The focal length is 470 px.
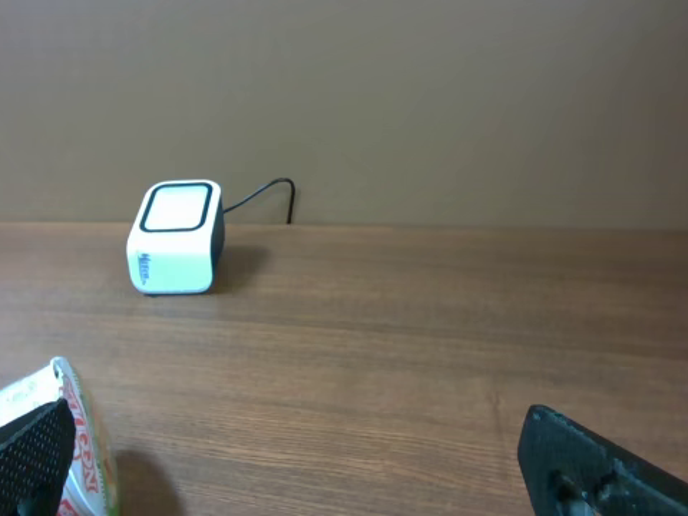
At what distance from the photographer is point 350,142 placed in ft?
1.895

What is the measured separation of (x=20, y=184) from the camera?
0.639m

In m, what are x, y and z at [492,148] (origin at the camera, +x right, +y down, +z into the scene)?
(0.174, -0.130, 0.570)

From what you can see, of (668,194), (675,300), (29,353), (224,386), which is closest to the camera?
(224,386)

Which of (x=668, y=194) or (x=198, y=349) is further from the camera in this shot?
(x=668, y=194)

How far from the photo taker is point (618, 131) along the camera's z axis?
0.553 metres

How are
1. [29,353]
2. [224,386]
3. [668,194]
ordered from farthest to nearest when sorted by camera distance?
[668,194] > [29,353] > [224,386]

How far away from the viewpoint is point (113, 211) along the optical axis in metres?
0.649

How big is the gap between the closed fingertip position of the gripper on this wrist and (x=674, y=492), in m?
0.061

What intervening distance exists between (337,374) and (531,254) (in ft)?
0.981

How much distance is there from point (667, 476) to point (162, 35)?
0.606 m

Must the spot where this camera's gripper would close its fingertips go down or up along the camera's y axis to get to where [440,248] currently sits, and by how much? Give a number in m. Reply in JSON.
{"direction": "up", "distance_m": 0.045}

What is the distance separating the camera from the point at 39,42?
0.542m

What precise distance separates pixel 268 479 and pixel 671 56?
56.5 centimetres

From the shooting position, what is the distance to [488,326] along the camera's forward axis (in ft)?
1.403

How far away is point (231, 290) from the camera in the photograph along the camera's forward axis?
0.485 meters

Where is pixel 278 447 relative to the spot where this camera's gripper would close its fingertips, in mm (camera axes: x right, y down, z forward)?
(-34, 92, 211)

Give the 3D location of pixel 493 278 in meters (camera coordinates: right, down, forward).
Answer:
(0.155, 0.022, 0.503)

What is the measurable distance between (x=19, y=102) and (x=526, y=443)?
0.720 metres

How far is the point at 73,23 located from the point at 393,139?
0.414 m

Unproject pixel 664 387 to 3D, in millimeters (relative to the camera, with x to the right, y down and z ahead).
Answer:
(232, 95, 362)

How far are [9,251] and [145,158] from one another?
8.62 inches

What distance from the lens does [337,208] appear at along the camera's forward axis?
622 mm

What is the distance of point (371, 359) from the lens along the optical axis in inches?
15.27

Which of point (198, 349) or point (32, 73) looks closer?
point (198, 349)

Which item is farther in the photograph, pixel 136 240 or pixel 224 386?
pixel 136 240

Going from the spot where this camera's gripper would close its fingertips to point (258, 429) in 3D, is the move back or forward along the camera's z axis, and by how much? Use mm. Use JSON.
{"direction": "forward", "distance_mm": 224}
